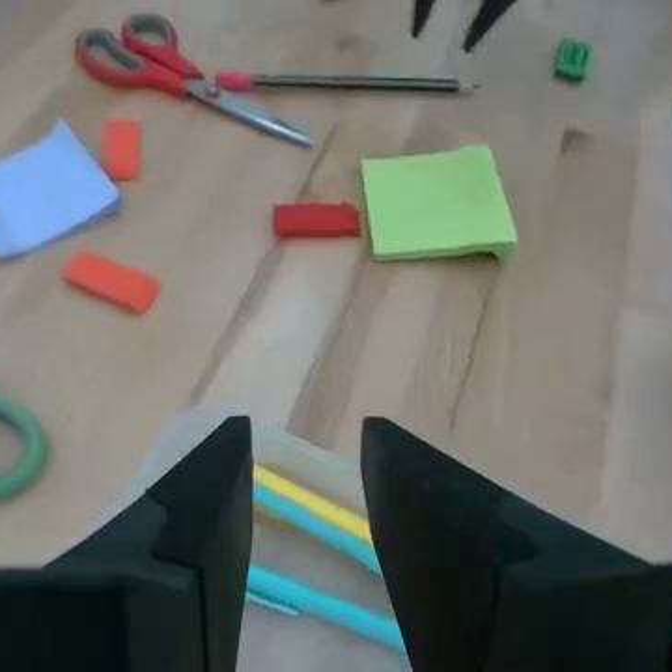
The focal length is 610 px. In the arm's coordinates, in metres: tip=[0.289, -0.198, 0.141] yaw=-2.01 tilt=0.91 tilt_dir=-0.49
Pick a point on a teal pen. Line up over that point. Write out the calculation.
Teal pen: at (280, 594)
Where the gripper would land: (260, 591)
Offset right in the image ≈ 0.008 m
Offset up in the image ≈ -0.001 m
Image right, in the arm's axes = (cos(yaw), sin(yaw)) = (cos(-2.01), sin(-2.01)) = (-0.425, -0.905)
Image up, in the arm's axes = (-sin(yaw), cos(yaw)) = (0.905, -0.425)
Move = offset right × image right + offset up × image up = 0.008 × (-0.425, -0.905) + (-0.001) × (0.905, -0.425) = (-0.004, -0.007) m
Target = tip + move = (0.289, -0.198) + (-0.004, -0.007) = (0.285, -0.205) m
Length of the move = √((-0.004)² + (-0.007)²) = 0.008 m
Already lined up (within 0.02 m)? 0.008 < 0.02, so yes
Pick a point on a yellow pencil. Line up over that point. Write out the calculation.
Yellow pencil: at (335, 514)
Where the gripper would land: (260, 591)
Offset right in the image ≈ 0.030 m
Offset up in the image ≈ 0.030 m
Image right, in the arm's axes = (cos(yaw), sin(yaw)) = (cos(-2.01), sin(-2.01)) = (-0.425, -0.905)
Image up, in the arm's axes = (-sin(yaw), cos(yaw)) = (0.905, -0.425)
Move = offset right × image right + offset up × image up = 0.030 × (-0.425, -0.905) + 0.030 × (0.905, -0.425) = (0.014, -0.040) m
Target = tip + move = (0.289, -0.198) + (0.014, -0.040) = (0.303, -0.238) m
Length of the move = √(0.014² + (-0.040)²) = 0.042 m
Already lined up (within 0.02 m)? 0.042 ≥ 0.02, so no
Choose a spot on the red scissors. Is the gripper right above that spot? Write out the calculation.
Red scissors: at (135, 62)
Where the gripper would land: (260, 591)
Offset right in the image ≈ -0.085 m
Offset up in the image ≈ 0.347 m
Image right, in the arm's axes = (cos(yaw), sin(yaw)) = (cos(-2.01), sin(-2.01)) = (-0.425, -0.905)
Image up, in the arm's axes = (-sin(yaw), cos(yaw)) = (0.905, -0.425)
Move = offset right × image right + offset up × image up = -0.085 × (-0.425, -0.905) + 0.347 × (0.905, -0.425) = (0.350, -0.071) m
Target = tip + move = (0.289, -0.198) + (0.350, -0.071) = (0.639, -0.269) m
Length of the move = √(0.350² + (-0.071)²) = 0.357 m
Lined up (within 0.02 m)? 0.357 ≥ 0.02, so no
